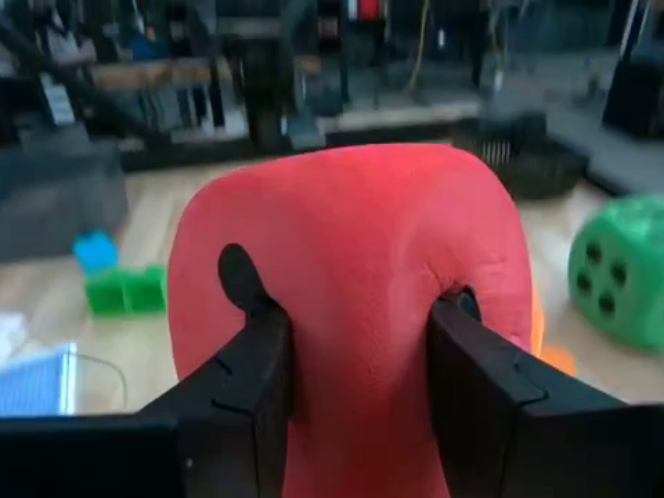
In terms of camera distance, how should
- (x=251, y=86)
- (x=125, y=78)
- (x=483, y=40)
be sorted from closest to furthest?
(x=251, y=86) < (x=125, y=78) < (x=483, y=40)

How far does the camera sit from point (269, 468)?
7.4 cm

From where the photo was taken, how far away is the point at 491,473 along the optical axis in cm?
6.8

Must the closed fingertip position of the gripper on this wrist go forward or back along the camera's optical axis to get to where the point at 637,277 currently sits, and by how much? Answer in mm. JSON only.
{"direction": "forward", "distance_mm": 177}

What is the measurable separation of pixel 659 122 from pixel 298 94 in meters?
3.154

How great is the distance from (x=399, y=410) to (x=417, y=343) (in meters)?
0.013

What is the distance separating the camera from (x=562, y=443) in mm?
51

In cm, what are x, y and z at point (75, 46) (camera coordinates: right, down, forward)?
(-100.9, -79.6, 170.8)

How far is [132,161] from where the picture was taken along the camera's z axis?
0.631 meters

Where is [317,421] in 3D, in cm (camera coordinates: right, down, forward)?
(-0.3, 3.4, 8.9)

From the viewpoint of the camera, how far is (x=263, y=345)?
0.079 m

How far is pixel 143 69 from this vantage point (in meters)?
1.513

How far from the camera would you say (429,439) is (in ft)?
0.294

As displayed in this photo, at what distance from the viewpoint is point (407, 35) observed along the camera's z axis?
394.9 cm

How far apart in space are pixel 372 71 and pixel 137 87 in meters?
2.798

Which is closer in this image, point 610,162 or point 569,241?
point 569,241

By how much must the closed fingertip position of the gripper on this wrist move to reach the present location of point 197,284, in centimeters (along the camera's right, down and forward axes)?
(-4.5, -0.8, 1.4)

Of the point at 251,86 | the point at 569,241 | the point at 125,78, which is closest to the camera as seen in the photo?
the point at 569,241

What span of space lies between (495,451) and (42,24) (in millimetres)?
2095

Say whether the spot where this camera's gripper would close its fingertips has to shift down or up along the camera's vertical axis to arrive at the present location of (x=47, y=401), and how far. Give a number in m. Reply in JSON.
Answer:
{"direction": "down", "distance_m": 0.078}

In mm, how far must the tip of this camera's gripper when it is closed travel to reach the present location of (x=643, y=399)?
267

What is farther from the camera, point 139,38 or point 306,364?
point 139,38

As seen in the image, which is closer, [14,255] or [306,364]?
[306,364]

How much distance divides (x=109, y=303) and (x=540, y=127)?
53.7 cm

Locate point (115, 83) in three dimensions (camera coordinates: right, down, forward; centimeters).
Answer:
(-73.7, -56.2, 148.7)

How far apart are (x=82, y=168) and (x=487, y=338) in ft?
1.836

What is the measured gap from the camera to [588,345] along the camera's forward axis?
12.73 inches
